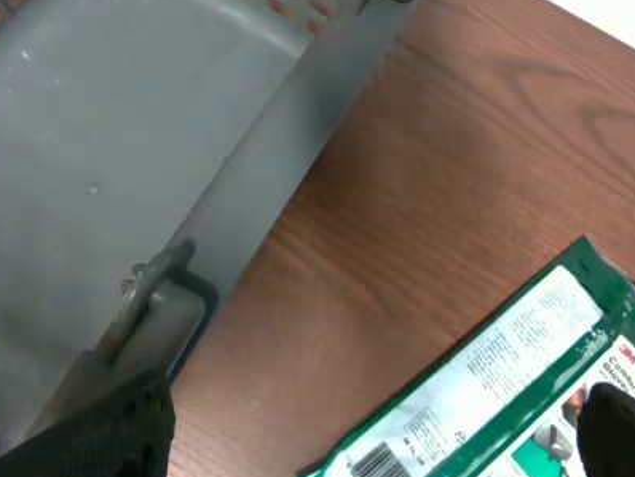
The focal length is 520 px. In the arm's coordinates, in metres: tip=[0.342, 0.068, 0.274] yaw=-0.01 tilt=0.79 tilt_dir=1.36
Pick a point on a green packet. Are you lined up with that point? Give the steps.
Green packet: pixel (466, 447)
Spot straight below the gripper: (286, 399)
Gap right in the image ~ 0.123 m
Gap up in the image ~ -0.031 m
Image right, in the arm's axes = (cos(yaw), sin(yaw)) = (cos(-0.01), sin(-0.01)) = (1.000, -0.010)
Image up, in the arm's axes = (-sin(yaw), cos(yaw)) = (0.010, 1.000)
Move = gap right * image right + gap up * image up = 0.123 * (1.000, -0.010) + (-0.031) * (0.010, 1.000) = (0.123, -0.032) m
New position = tip + move = (0.342, 0.068) + (0.123, -0.032) = (0.465, 0.036) m
Length of the move = sqrt(0.123**2 + (-0.032)**2) = 0.127 m
Lined up (within 0.02 m)? 0.127 >= 0.02, so no
